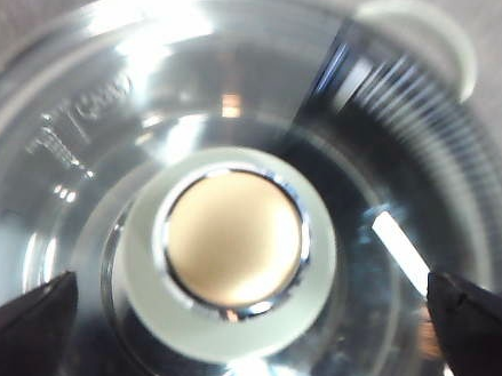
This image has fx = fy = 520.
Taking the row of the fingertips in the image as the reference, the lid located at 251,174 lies above it.
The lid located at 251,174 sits 0.042 meters from the gripper's fingertips.
